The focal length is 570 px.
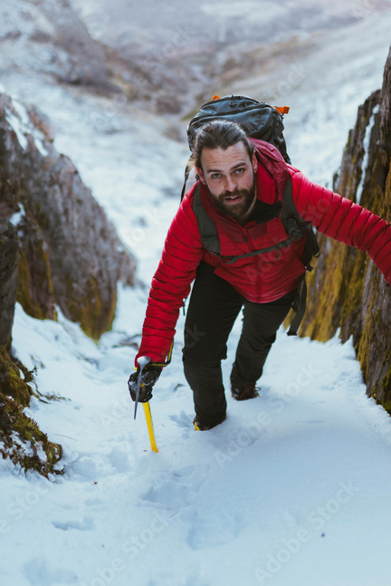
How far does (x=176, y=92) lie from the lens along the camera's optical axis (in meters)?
29.0

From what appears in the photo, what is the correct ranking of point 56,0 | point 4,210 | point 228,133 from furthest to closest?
1. point 56,0
2. point 4,210
3. point 228,133

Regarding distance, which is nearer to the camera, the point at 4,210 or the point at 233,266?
the point at 233,266

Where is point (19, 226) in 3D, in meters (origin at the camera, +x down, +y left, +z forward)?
(-0.83, 2.21, 7.08)

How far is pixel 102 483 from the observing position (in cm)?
352

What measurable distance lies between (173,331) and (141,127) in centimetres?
2105

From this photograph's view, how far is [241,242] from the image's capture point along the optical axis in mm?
3368

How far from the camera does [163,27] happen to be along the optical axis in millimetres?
34143

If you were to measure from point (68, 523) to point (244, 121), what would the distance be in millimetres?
2592

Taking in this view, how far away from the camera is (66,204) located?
8.77 meters

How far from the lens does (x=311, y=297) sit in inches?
291

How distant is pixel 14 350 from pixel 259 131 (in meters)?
2.74

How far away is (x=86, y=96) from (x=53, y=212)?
696 inches

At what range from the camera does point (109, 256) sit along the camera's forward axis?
411 inches

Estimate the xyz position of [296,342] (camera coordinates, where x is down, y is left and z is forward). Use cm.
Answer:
(56, -115, 651)

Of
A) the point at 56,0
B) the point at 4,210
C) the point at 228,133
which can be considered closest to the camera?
the point at 228,133

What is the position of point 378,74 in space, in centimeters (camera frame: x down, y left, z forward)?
(-788, -662, 2017)

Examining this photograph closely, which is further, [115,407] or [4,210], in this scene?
[4,210]

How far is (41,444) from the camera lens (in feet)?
11.8

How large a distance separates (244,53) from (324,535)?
3204 cm

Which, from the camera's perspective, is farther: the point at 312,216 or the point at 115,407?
the point at 115,407

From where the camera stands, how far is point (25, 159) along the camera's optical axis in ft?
25.9

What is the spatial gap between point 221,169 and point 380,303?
5.23 feet
